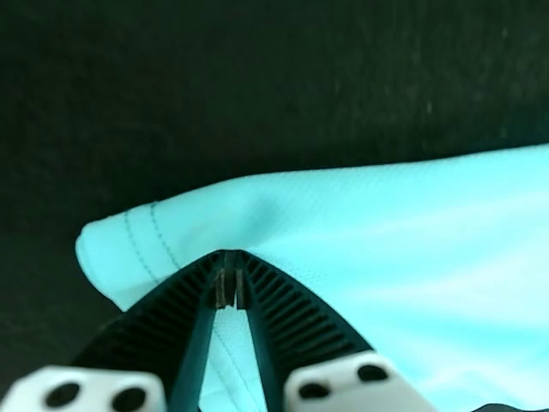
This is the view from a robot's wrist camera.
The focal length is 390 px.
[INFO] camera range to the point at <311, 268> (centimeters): 13.2
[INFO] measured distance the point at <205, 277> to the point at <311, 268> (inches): 1.6
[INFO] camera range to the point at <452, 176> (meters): 0.124
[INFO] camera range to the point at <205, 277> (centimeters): 10.8
